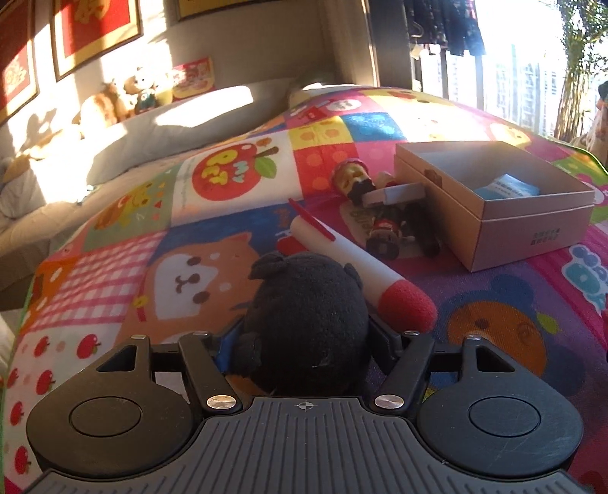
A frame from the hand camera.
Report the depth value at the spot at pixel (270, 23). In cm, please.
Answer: 114 cm.
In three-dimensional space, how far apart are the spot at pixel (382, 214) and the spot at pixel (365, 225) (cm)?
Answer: 3 cm.
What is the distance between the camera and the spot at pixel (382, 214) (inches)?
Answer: 11 in.
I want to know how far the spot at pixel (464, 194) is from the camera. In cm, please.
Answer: 20 cm.
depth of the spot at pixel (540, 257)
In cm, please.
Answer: 21 cm.
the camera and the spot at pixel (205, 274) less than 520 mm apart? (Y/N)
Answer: Y.
